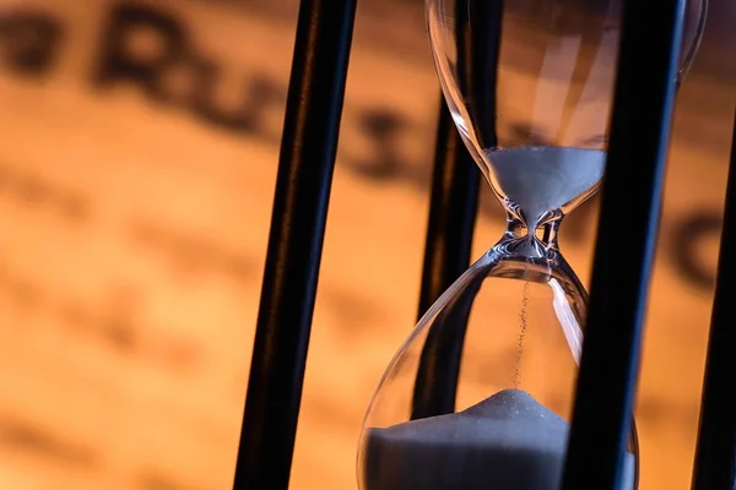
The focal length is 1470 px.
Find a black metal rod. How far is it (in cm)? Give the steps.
Location: (445, 265)
Endpoints: (433, 414), (443, 101)
Size in pixels = sqrt((443 - 433)^2 + (414 - 101)^2) = 313 px
True size ≈ 6.1 cm
Distance from the camera = focal length * true size / size in pixels = 1470 * 6.1 / 313 = 28.6 cm
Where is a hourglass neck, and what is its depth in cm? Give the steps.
Location: (530, 235)
Endpoints: (493, 246), (557, 230)
Size in pixels = sqrt((557 - 493)^2 + (246 - 230)^2) = 66 px
True size ≈ 1.1 cm
Distance from the camera = focal length * true size / size in pixels = 1470 * 1.1 / 66 = 24.5 cm
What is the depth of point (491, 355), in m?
0.24
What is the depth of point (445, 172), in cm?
28.5
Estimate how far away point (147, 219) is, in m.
0.34
